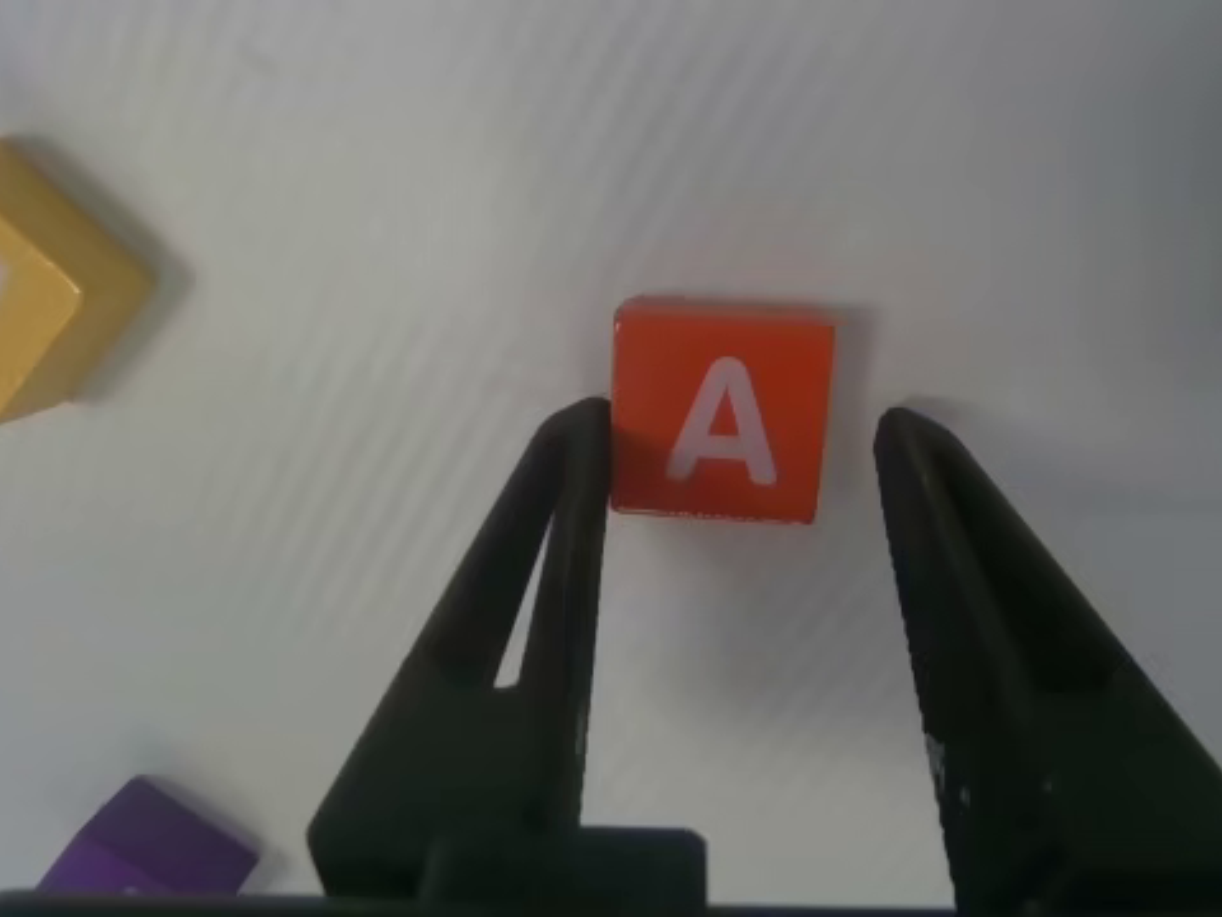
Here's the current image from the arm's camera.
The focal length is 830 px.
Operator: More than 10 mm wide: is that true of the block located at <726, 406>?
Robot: yes
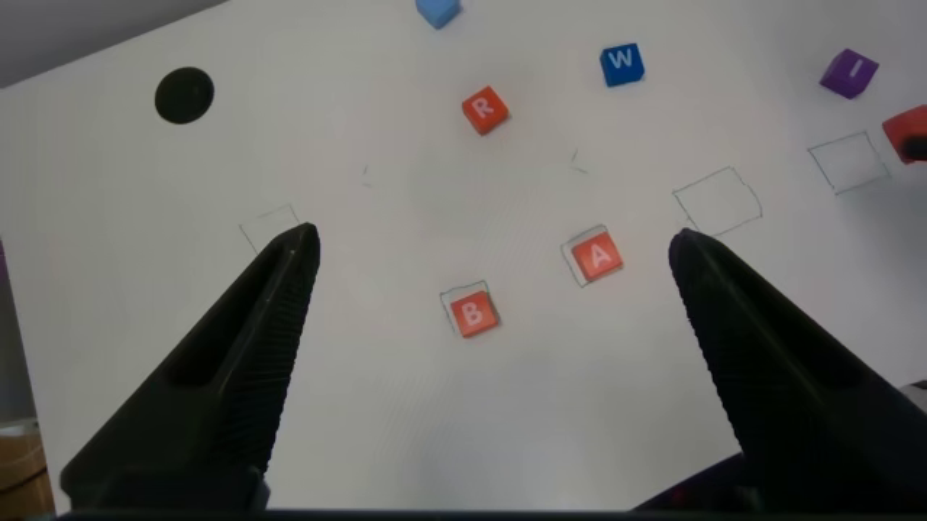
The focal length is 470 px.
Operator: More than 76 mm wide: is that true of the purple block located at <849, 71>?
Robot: no
